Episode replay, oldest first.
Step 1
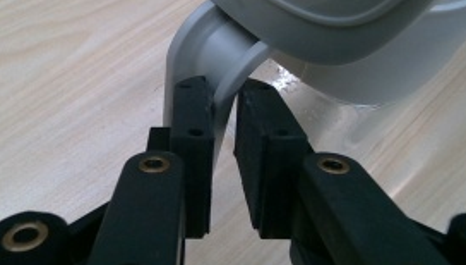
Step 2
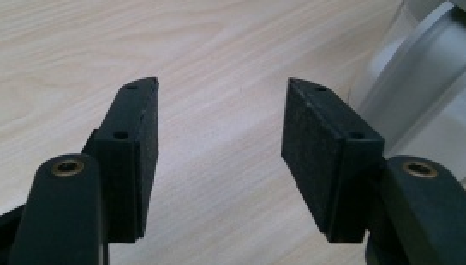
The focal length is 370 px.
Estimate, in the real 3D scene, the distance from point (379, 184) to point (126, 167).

It's about 5.4cm.

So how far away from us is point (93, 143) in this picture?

7.8cm from the camera.

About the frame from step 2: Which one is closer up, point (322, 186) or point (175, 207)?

The nearer one is point (322, 186).

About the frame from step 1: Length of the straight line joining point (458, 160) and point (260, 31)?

I get 15.3cm.

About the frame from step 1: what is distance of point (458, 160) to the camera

It's about 19.0cm away.

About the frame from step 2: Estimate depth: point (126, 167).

Approximately 7.9cm.

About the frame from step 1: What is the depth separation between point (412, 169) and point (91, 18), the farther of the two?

Point (91, 18) is farther by 2.9cm.

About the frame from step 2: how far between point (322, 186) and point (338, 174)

0.8cm

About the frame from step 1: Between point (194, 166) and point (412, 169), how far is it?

Roughly 13.9cm in a straight line.

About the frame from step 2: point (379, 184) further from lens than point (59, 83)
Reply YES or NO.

NO

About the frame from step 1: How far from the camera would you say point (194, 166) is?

Point (194, 166) sits about 8.0cm away.

